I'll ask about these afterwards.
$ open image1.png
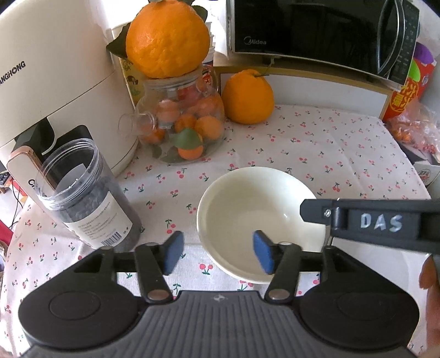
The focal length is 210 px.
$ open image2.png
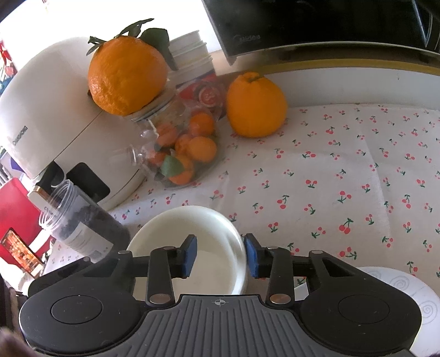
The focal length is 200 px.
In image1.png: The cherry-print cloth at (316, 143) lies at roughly 328 millimetres from the camera.
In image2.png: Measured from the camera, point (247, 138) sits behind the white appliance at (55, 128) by 104 millimetres.
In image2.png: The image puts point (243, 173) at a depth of 272 millimetres.
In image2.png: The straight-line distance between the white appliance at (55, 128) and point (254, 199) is 292 millimetres.
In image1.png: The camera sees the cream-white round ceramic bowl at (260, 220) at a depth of 220 millimetres.
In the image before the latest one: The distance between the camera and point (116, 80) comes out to 221 millimetres.
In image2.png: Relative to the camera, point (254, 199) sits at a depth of 240 millimetres.
